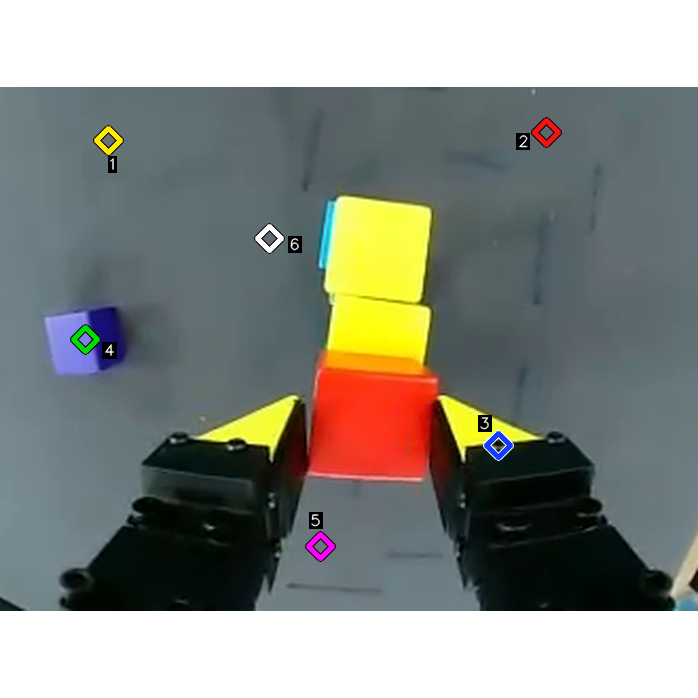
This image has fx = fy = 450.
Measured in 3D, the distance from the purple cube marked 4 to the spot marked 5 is 17 centimetres.
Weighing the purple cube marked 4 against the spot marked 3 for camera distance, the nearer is the spot marked 3.
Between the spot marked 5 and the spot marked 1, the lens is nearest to the spot marked 1.
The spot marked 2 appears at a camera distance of 21 centimetres.
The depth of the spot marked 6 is 22 centimetres.
